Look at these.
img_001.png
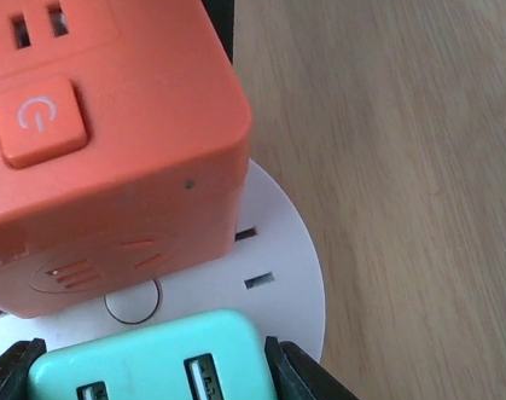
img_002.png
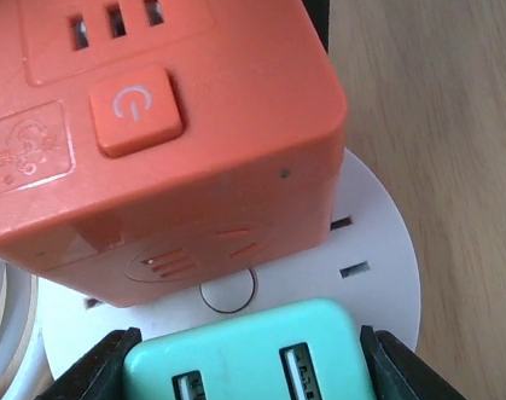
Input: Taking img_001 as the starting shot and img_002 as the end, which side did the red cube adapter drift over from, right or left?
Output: left
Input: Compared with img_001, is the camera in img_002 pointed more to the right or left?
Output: left
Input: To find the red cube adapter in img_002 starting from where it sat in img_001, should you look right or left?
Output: right
